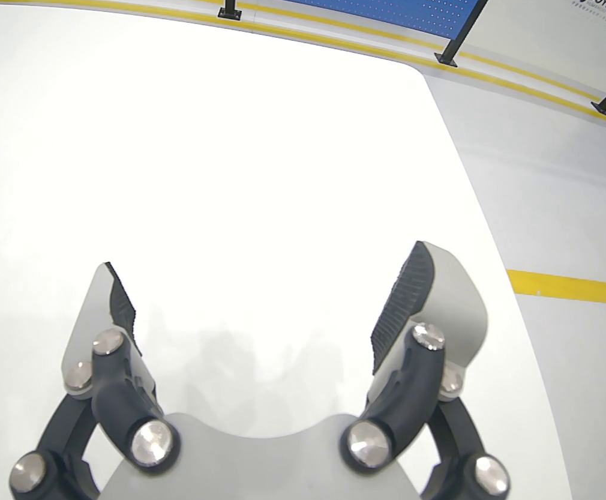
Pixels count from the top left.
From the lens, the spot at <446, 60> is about 2.04 m away.
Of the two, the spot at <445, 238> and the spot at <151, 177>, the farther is the spot at <445, 238>.
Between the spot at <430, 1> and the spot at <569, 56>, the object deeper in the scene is the spot at <569, 56>.
